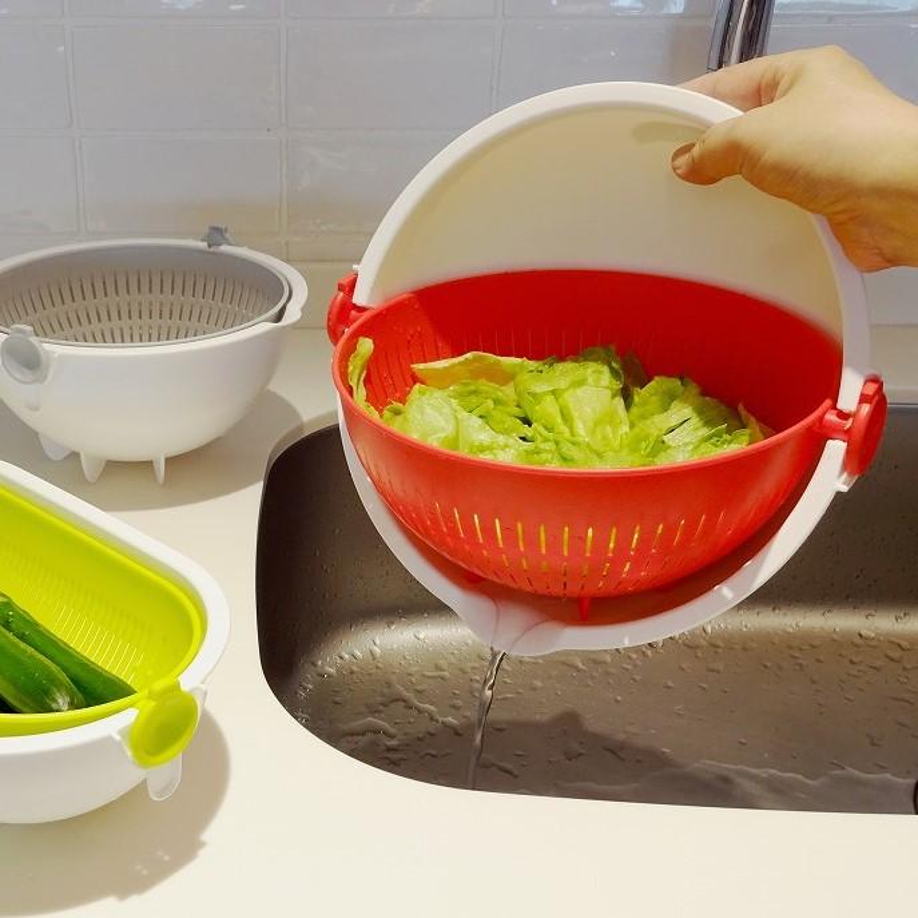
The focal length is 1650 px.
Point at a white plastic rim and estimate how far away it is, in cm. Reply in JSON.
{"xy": [547, 612], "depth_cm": 74.6}
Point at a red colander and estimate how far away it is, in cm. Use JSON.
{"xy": [601, 503], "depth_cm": 65.4}
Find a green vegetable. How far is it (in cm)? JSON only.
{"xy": [561, 410], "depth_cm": 76.0}
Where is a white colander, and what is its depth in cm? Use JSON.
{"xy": [605, 223], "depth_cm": 80.1}
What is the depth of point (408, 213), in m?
0.764
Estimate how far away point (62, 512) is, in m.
0.704
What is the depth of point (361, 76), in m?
1.016
